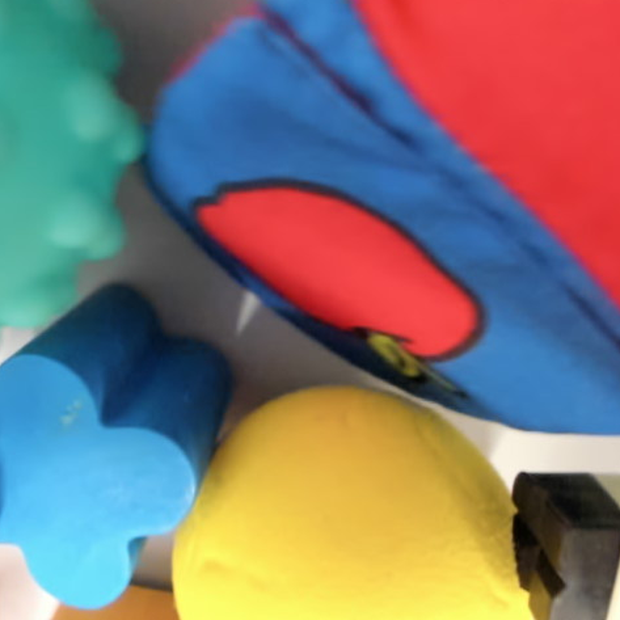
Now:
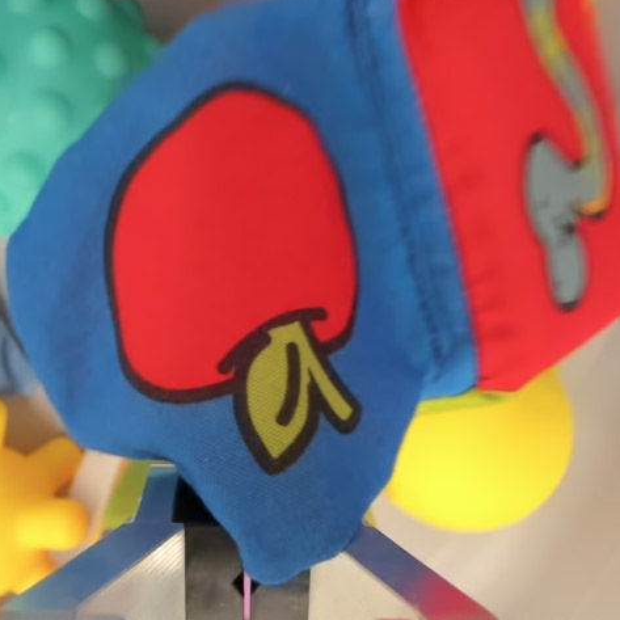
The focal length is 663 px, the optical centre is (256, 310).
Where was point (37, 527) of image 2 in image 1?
out of view
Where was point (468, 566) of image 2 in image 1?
out of view
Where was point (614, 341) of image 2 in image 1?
out of view
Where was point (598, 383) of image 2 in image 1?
out of view
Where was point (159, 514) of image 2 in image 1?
on the gripper
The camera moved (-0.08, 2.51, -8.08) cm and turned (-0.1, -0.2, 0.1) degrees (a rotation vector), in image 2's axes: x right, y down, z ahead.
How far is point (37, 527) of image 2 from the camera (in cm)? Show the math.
Same point in image 1: out of view, so can't triangulate
Depth by eye ≈ 20.0 cm
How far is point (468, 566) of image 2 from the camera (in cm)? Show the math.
Same point in image 1: out of view, so can't triangulate
Depth by eye ≈ 25.6 cm
